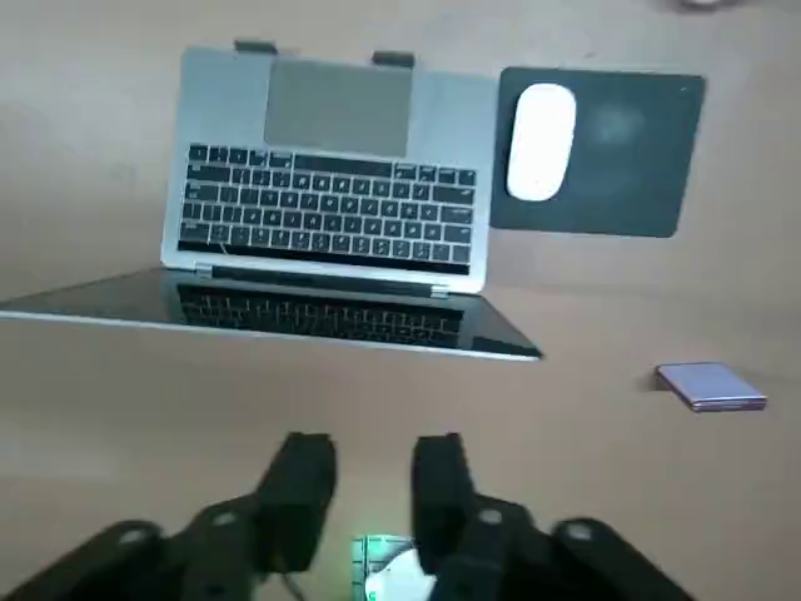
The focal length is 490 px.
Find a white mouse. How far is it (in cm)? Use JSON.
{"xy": [543, 132], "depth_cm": 47.8}
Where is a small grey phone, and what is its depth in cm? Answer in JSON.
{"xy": [707, 387], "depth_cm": 51.8}
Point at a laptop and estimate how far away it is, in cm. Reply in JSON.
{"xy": [327, 218], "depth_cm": 45.6}
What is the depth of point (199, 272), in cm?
45.4
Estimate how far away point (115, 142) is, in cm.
51.5
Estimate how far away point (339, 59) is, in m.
0.485
